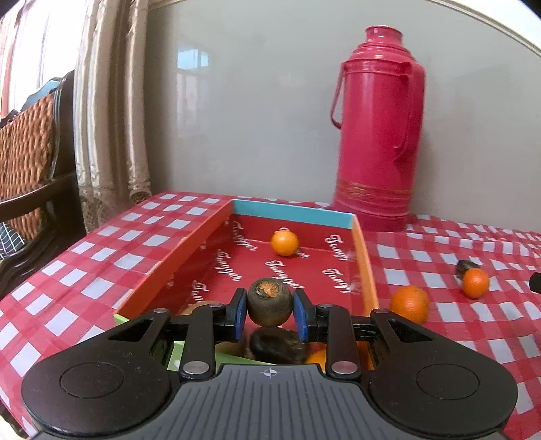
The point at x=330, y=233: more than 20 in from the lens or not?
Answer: No.
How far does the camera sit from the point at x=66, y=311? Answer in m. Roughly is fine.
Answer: 0.19 m.
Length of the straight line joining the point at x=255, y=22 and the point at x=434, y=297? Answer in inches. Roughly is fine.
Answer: 24 in.
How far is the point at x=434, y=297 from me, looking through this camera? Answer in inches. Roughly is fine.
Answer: 10 in.
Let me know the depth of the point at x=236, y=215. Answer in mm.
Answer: 346 mm.
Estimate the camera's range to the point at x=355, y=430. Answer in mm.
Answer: 38 mm.
